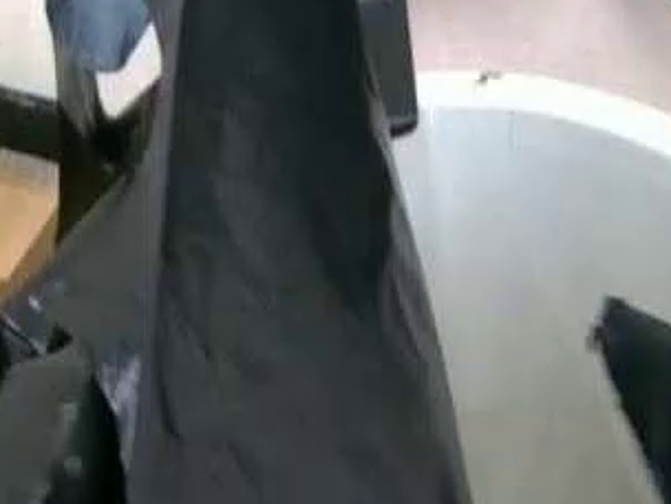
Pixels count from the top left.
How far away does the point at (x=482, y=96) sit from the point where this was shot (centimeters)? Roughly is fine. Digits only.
24
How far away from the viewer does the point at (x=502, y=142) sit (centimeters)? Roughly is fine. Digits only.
25
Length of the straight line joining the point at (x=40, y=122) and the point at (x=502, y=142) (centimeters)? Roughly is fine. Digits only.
51
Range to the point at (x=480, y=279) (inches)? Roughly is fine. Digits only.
11
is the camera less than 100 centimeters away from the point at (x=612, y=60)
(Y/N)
Y
